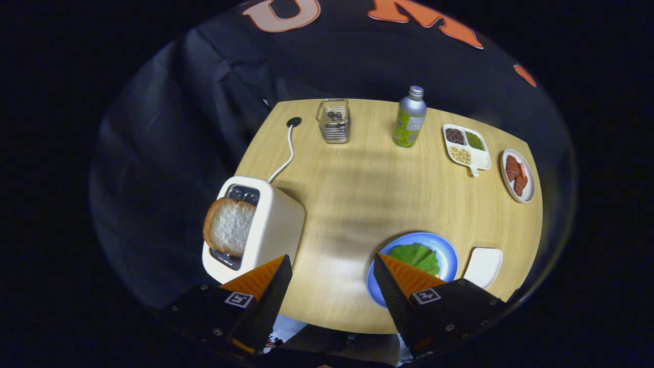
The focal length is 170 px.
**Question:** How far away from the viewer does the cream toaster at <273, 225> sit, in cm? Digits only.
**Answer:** 24.8

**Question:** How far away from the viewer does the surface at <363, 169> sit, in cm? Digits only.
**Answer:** 41.3

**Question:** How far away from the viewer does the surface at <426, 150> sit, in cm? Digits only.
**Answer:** 40.2

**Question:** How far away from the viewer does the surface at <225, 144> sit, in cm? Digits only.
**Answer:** 77.1

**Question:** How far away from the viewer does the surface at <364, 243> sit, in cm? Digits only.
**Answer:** 34.2

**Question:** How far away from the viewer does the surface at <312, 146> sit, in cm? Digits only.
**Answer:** 47.5

